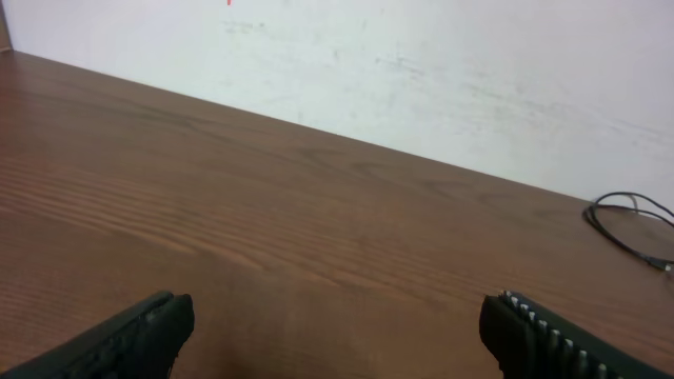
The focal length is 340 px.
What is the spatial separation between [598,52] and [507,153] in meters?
0.201

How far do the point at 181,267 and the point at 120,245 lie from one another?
2.32 inches

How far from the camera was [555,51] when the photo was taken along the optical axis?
20.84 inches

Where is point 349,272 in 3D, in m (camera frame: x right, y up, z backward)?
(0.009, -0.081, -0.340)

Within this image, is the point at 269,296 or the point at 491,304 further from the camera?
the point at 269,296

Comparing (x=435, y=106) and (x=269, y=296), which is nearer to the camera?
(x=269, y=296)

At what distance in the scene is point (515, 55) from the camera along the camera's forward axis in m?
0.535

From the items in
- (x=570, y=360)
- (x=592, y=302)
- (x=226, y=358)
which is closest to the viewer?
(x=570, y=360)

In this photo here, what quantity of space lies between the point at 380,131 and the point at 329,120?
9.3 cm

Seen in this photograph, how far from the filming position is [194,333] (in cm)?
25.0

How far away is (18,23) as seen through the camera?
0.544 metres

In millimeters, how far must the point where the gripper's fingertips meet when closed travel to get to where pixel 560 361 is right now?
53

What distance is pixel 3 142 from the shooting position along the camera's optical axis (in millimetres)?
371

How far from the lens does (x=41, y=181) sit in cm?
33.7

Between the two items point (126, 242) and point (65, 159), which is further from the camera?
point (65, 159)

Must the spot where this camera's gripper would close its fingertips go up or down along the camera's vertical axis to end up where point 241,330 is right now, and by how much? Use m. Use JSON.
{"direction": "down", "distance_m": 0.073}

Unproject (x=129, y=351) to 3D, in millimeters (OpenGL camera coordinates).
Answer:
(-47, -36, -76)

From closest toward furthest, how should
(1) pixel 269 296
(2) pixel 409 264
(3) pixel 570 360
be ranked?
(3) pixel 570 360 < (1) pixel 269 296 < (2) pixel 409 264

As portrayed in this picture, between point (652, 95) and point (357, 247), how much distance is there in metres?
0.573

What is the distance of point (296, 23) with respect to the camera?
1.719 ft

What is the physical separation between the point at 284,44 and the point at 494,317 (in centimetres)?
53.4

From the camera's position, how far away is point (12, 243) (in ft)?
0.892

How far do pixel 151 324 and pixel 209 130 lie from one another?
46.8 cm

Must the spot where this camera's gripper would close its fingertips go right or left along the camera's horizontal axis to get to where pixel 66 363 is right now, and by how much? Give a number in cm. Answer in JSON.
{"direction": "left", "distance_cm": 4.7}

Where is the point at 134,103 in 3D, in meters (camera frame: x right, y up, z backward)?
(-0.314, 0.132, -0.520)

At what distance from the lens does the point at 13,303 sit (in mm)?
235

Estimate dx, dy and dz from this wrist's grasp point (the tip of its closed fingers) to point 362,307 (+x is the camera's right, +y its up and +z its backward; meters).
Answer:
(0.022, -0.073, -0.213)
